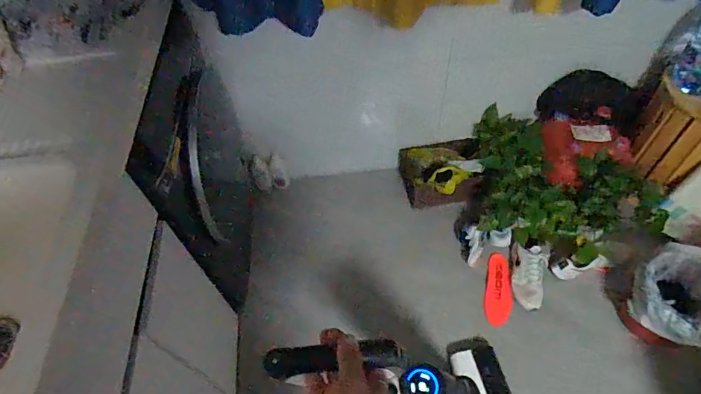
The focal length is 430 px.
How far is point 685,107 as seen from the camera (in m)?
1.456

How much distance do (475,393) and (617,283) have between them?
666 millimetres

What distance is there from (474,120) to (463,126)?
4.9cm

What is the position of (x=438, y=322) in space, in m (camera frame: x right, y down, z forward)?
(0.323, 0.460, 1.570)

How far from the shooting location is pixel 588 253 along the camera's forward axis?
60.46 inches

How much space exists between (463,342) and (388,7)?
114.7 centimetres

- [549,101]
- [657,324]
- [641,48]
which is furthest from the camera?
[549,101]

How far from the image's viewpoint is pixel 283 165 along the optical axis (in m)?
1.820

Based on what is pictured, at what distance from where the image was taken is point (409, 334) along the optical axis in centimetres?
158.7

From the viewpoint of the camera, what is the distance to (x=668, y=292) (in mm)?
1331

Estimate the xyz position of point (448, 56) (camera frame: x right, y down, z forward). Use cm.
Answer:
(34.2, -49.1, 149.9)

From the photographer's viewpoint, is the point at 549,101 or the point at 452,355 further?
the point at 549,101

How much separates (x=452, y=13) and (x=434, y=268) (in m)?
0.909

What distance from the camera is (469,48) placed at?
1473mm

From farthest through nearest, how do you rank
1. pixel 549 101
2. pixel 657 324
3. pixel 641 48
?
1. pixel 549 101
2. pixel 641 48
3. pixel 657 324

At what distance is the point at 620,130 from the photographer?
1590 mm

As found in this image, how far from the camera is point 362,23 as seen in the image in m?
1.429

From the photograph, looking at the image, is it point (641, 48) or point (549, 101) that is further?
point (549, 101)

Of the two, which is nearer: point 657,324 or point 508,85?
point 657,324

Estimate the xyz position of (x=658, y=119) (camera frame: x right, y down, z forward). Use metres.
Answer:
(1.093, -0.274, 1.525)

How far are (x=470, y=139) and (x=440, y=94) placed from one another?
9.05 inches

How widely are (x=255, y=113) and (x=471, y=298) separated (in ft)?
3.514

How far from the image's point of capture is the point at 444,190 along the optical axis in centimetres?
167.5
